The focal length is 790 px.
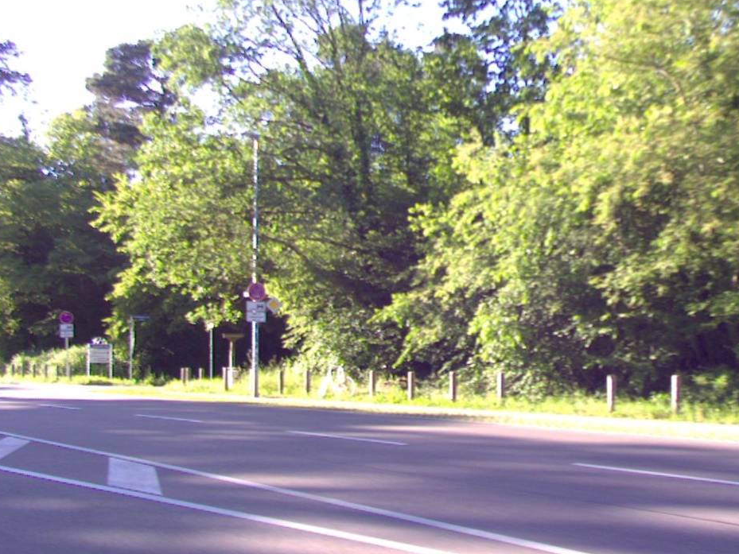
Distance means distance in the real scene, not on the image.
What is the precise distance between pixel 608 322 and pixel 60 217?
42419 millimetres

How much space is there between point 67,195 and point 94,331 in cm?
957

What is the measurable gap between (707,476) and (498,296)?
14233 mm

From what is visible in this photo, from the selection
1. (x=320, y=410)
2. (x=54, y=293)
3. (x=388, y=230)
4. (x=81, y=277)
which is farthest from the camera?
(x=54, y=293)

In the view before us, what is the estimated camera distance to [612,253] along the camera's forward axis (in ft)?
55.5

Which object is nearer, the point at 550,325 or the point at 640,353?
the point at 640,353

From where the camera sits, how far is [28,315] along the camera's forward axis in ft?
178

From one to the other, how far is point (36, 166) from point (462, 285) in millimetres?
44711

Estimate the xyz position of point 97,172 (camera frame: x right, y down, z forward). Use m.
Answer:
(-19.16, -7.20, 61.38)

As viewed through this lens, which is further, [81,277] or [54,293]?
[54,293]

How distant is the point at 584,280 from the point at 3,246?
1659 inches

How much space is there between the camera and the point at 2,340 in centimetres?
5304

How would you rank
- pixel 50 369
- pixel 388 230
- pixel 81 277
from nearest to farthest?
1. pixel 388 230
2. pixel 50 369
3. pixel 81 277

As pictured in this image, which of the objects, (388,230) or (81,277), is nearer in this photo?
(388,230)

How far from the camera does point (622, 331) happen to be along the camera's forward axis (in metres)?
17.6

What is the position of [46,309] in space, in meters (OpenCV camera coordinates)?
(-19.50, 2.09, 52.27)

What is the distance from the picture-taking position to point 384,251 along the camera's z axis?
28.8 meters

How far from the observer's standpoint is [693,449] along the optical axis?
10200 millimetres

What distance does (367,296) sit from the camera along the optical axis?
30222 mm

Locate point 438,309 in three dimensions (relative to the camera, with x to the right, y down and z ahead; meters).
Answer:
(1.93, 0.87, 21.61)

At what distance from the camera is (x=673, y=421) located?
1552cm

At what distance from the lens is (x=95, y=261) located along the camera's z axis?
50.8m

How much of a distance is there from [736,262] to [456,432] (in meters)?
7.51
